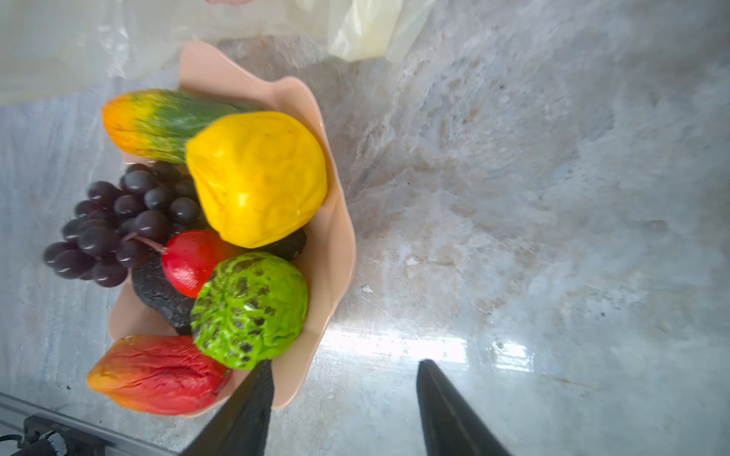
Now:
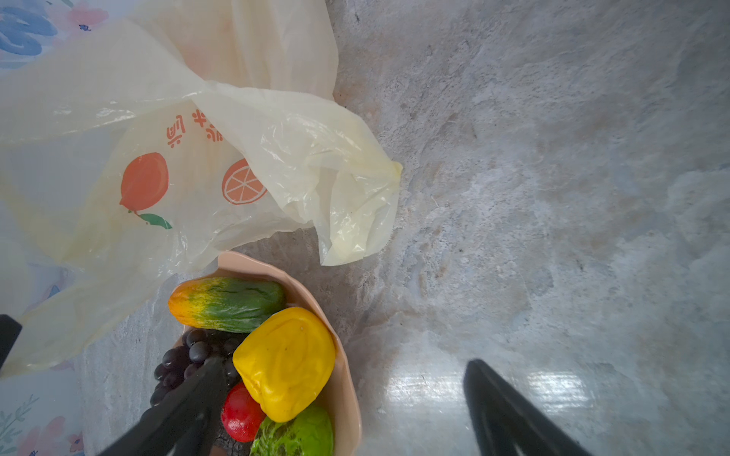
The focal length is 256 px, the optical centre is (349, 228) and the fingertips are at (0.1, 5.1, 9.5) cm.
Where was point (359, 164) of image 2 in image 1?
out of view
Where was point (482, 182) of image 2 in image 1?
out of view
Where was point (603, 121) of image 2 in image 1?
out of view
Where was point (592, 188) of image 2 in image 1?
out of view
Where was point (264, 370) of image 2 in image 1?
[233, 144]
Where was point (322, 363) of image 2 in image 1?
[313, 176]
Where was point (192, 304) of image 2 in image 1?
[136, 105]
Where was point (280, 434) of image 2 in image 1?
[241, 267]
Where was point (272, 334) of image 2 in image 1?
[248, 118]
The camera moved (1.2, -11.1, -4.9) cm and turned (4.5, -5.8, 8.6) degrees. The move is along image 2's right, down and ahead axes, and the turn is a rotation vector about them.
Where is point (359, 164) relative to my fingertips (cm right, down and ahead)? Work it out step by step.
Match in image 1: out of view, so can't triangulate
Depth ≈ 18.3 cm
Right of the camera ≈ 0.7 cm
Down from the camera ≈ -4.3 cm
From the fingertips = (right, down, depth) - fingertips = (0.7, -4.3, 18.3) - (0.1, 5.1, 9.5) = (0.6, -9.4, 8.8) cm
Between the fingers? no
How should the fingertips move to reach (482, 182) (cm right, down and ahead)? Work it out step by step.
Match in image 1: out of view, so can't triangulate
Depth ≈ 21.4 cm
Right of the camera ≈ 11.2 cm
Down from the camera ≈ -3.6 cm
From the fingertips = (right, down, depth) - fingertips = (11.2, -3.6, 21.4) - (0.1, 5.1, 9.5) = (11.1, -8.7, 11.9) cm
Between the fingers? no
